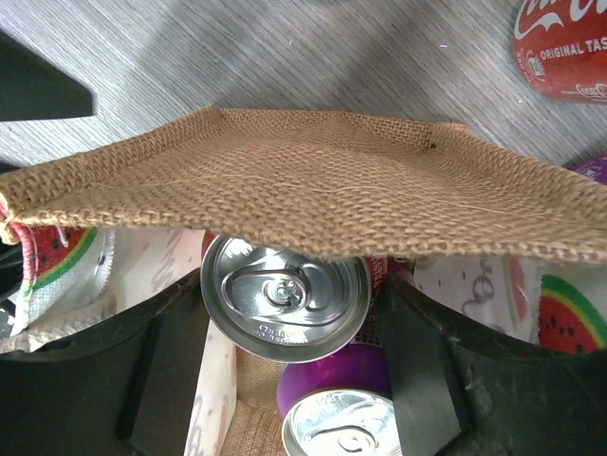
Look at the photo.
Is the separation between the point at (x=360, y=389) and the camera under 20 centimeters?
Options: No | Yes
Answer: Yes
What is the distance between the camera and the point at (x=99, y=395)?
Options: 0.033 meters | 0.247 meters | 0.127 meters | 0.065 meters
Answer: 0.065 meters
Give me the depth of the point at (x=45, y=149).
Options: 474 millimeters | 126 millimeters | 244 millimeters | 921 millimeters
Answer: 244 millimeters
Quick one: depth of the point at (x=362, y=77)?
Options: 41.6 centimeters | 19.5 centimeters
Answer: 19.5 centimeters
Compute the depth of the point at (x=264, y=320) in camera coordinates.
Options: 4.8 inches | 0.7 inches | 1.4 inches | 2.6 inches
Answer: 4.8 inches
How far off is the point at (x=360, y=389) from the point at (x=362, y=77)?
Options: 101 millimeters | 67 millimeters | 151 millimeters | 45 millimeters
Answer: 151 millimeters
